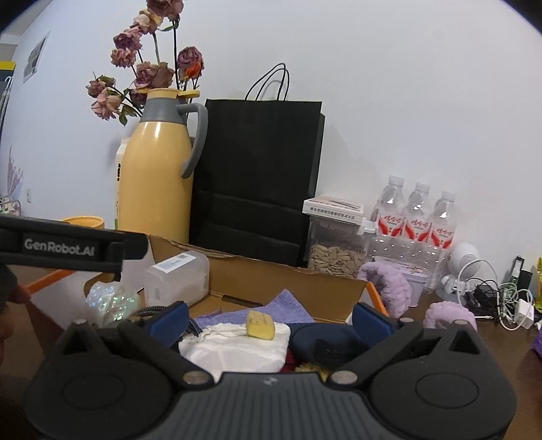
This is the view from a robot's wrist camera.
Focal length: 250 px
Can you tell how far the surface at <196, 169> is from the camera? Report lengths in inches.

The depth is 19.5 in.

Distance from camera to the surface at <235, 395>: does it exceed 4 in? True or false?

False.

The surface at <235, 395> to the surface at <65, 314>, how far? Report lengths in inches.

Best guess: 9.9 in.

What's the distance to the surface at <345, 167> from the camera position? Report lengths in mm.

About 510 mm.

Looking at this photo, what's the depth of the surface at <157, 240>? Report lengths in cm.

Estimated at 34.9 cm.

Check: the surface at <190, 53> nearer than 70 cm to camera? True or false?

True.

